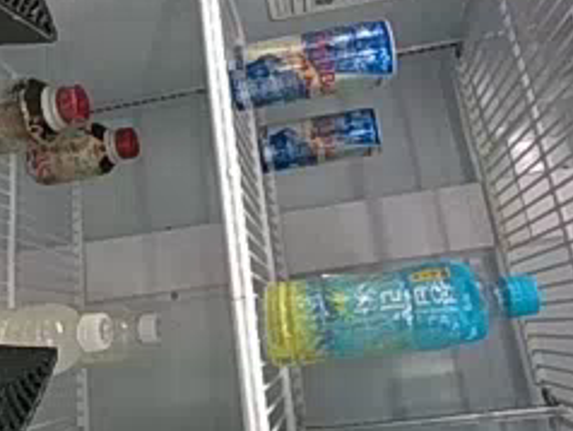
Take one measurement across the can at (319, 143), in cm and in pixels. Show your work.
Actual span ≈ 4.6 cm
Edge pixels: (315, 119), (323, 162)
Apparent span = sqrt((323 - 315)^2 + (162 - 119)^2) = 44 px
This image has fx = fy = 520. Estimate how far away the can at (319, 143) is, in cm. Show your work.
Distance from the camera = focal length * actual span / apparent span = 520 * 4.6 / 44 = 54.4 cm
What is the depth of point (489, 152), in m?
0.645
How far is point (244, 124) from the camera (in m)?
0.514
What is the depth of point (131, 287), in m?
0.713
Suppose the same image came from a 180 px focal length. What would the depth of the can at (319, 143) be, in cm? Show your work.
Distance from the camera = focal length * actual span / apparent span = 180 * 4.6 / 44 = 18.8 cm
